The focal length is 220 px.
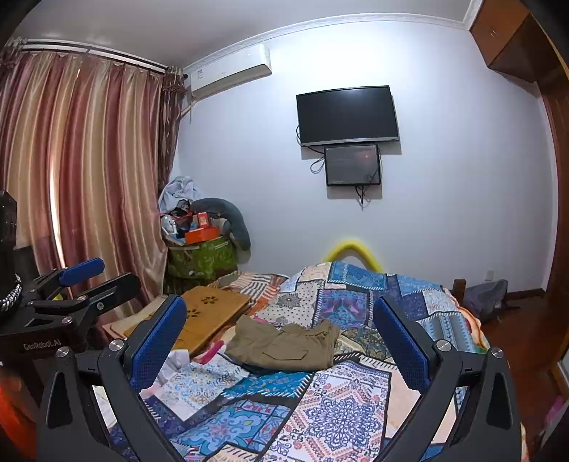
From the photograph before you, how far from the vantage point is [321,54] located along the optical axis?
1414mm

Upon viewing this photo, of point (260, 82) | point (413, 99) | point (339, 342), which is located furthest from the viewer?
point (260, 82)

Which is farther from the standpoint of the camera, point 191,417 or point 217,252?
point 217,252

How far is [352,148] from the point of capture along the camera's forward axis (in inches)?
56.93

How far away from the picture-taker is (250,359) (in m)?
0.50

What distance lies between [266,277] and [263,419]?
98.0 centimetres

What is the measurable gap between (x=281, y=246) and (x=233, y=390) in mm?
1458

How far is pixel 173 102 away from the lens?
72.36 inches

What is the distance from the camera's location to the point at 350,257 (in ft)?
5.43

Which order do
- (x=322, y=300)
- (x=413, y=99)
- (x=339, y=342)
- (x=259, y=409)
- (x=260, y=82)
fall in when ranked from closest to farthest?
(x=259, y=409) < (x=339, y=342) < (x=322, y=300) < (x=413, y=99) < (x=260, y=82)

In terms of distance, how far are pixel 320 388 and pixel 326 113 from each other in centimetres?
162.7

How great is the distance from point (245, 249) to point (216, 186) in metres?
0.66

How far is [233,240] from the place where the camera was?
1895 mm

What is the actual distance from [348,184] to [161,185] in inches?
66.38

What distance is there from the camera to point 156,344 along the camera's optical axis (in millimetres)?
75

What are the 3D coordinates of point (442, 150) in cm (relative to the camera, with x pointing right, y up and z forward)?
(115.9, 59.7, 126.0)

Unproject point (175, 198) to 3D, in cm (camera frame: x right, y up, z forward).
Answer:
(-103.3, 31.8, 194.3)

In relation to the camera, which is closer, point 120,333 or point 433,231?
point 120,333

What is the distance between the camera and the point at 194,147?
203.0 cm

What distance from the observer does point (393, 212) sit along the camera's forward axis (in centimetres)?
149.6

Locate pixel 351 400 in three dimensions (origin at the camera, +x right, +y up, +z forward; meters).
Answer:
(0.133, -0.326, 0.327)

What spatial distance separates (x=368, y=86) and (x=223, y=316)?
1.71 meters
